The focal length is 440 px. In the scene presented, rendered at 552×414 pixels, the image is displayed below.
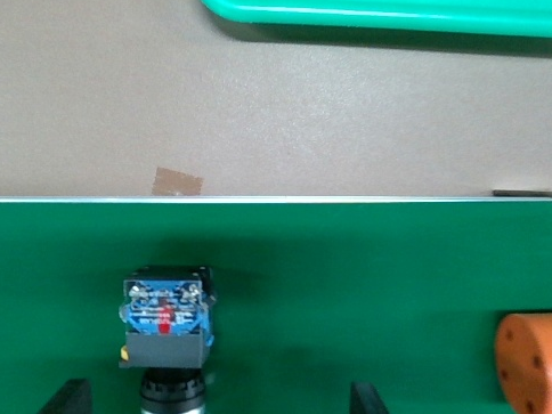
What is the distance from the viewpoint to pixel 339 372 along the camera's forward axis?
20.3 centimetres

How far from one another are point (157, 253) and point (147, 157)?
0.09 m

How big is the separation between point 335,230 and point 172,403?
0.10m

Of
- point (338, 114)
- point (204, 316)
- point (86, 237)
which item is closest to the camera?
point (204, 316)

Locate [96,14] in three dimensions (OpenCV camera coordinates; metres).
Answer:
(-0.107, -0.115, 0.263)

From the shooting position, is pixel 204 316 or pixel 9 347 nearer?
pixel 204 316

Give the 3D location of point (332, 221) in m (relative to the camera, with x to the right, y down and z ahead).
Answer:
(0.025, 0.007, 0.199)

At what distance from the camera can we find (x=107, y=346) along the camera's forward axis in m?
0.20

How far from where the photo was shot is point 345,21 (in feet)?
0.78

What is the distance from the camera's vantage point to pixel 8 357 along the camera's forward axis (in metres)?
0.20

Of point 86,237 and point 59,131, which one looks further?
point 59,131

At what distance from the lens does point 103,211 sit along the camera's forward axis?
20.0 centimetres

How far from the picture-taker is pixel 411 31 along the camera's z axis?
10.28 inches

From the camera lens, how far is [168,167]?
26.8cm

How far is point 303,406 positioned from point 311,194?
0.396 ft

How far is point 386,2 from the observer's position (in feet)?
0.83

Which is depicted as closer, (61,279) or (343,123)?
(61,279)

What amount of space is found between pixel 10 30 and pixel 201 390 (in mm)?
240

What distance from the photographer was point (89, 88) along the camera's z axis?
0.872 ft

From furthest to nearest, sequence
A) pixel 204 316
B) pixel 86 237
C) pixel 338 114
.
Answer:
pixel 338 114
pixel 86 237
pixel 204 316

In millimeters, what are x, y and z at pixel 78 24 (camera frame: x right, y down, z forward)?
(-119, -109, 263)

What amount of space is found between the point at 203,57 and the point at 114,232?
0.401ft

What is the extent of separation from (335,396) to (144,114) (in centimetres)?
19.1
